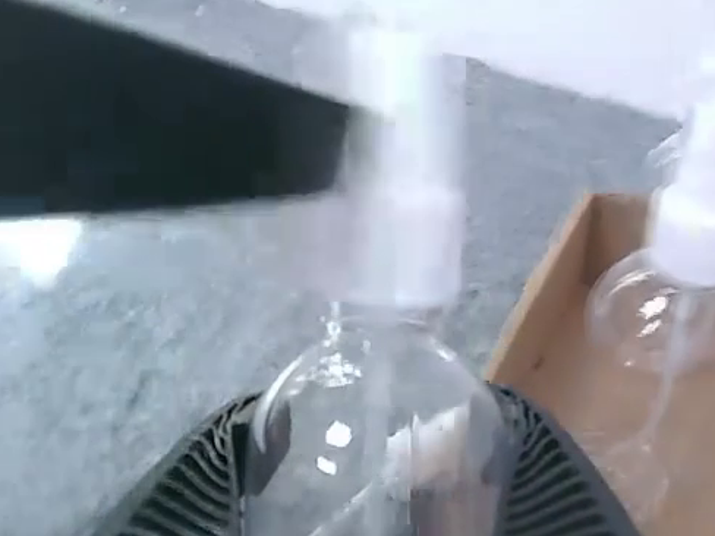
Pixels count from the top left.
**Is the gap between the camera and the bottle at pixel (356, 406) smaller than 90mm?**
No

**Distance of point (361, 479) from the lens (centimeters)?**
Approximately 11cm

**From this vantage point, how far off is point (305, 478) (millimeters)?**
Approximately 108mm

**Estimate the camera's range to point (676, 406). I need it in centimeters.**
Approximately 28cm

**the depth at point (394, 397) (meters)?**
Approximately 0.11m

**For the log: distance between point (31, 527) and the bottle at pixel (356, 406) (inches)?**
Approximately 8in

